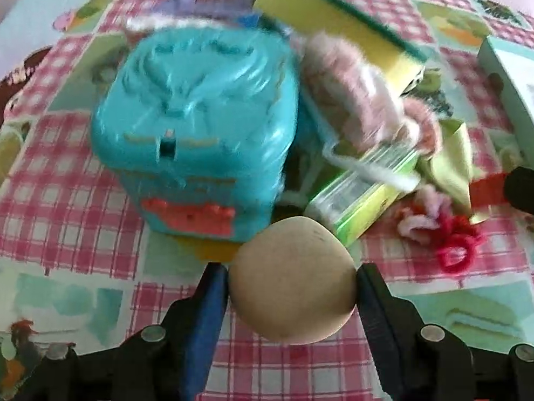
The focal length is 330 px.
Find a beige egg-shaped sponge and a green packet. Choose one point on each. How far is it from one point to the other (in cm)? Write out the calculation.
Beige egg-shaped sponge: at (293, 279), depth ≈ 11.4 cm
Green packet: at (363, 193), depth ≈ 14.5 cm
Offset across the image ≈ 4.3 cm
Depth offset = 14.5 − 11.4 = 3.1 cm
Straight-line distance = √(offset across the image² + depth offset²) = √(4.3² + 3.1²) = 5.3 cm
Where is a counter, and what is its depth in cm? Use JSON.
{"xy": [290, 398], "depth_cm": 13.1}
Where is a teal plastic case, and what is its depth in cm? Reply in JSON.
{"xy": [193, 123], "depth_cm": 11.0}
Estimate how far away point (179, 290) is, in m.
0.16
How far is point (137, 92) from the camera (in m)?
0.12
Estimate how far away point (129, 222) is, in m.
0.18
